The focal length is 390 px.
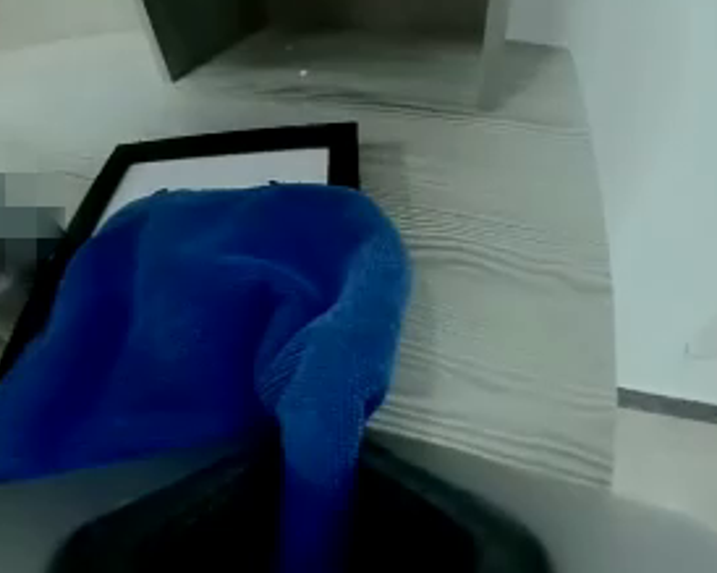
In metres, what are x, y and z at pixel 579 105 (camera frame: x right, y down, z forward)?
(0.153, -0.117, 0.234)

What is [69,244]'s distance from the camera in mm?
173

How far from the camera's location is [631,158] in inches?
14.73

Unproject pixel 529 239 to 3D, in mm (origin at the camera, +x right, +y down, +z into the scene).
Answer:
(79, -20, 176)

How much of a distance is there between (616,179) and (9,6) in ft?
2.984

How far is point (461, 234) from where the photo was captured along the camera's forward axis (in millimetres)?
179

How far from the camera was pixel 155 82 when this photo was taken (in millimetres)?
286

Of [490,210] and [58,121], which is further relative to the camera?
[58,121]

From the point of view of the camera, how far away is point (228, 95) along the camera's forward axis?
260 mm

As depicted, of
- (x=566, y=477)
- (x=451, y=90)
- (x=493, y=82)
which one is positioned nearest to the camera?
(x=566, y=477)

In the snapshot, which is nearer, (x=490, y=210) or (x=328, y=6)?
(x=490, y=210)

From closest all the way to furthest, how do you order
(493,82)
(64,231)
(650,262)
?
1. (64,231)
2. (493,82)
3. (650,262)

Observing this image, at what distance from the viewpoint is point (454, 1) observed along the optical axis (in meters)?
0.284

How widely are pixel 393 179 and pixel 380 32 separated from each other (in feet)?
0.645

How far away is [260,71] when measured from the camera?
0.913 ft

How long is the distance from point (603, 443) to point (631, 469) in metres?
0.943

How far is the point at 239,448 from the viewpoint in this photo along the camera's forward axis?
9.4 cm

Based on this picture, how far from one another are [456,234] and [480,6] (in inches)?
9.58

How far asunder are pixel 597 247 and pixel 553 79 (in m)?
0.160

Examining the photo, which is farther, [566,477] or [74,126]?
[74,126]

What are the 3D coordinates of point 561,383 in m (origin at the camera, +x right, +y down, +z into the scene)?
(0.074, 0.037, 0.139)

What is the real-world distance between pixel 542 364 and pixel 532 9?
1.009ft

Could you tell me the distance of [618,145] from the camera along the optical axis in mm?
368
